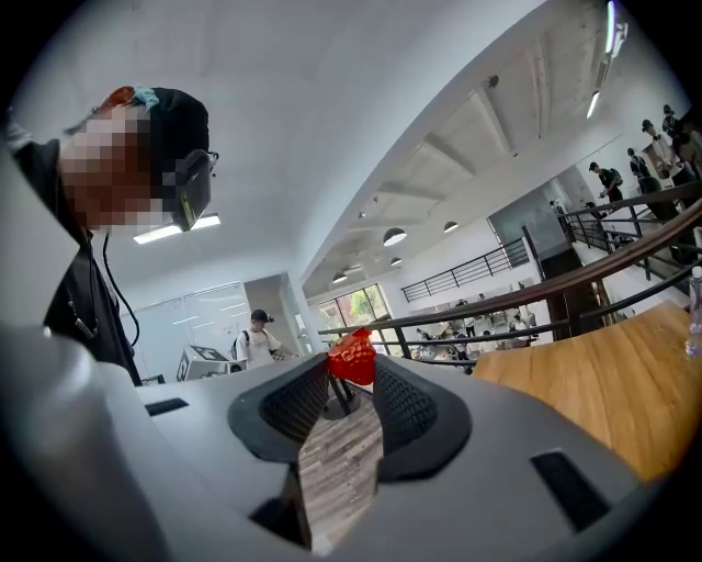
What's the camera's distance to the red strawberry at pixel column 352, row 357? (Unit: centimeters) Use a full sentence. The red strawberry at pixel column 352, row 357 lies at roughly 9.2 centimeters from the camera.
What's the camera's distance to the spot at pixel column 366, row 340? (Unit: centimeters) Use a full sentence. The spot at pixel column 366, row 340 lies at roughly 10.0 centimeters from the camera.
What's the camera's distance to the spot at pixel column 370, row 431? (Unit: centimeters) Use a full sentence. The spot at pixel column 370, row 431 lies at roughly 97.6 centimeters from the camera.
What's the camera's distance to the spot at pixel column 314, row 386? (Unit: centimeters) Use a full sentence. The spot at pixel column 314, row 386 lies at roughly 7.3 centimeters from the camera.
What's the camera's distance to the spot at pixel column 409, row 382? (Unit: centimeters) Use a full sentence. The spot at pixel column 409, row 382 lies at roughly 5.8 centimeters from the camera.
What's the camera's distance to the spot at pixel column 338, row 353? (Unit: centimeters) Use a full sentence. The spot at pixel column 338, row 353 lies at roughly 9.4 centimeters from the camera.
